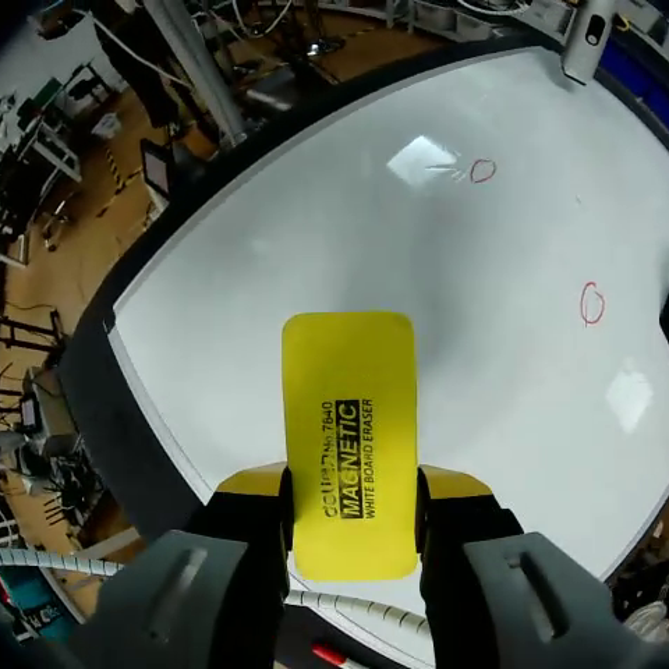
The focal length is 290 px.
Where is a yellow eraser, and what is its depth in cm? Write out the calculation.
Pixel: (349, 363)
Opposite edges: (287, 446), (416, 446)
Span in pixels = 416 - 287 = 129 px
Real span: about 4.2 cm
Distance = focal length * real span / span in pixels = 290 * 4.2 / 129 = 9.4 cm
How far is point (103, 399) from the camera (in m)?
0.225
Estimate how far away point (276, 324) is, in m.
0.215
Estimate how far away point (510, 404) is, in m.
0.192
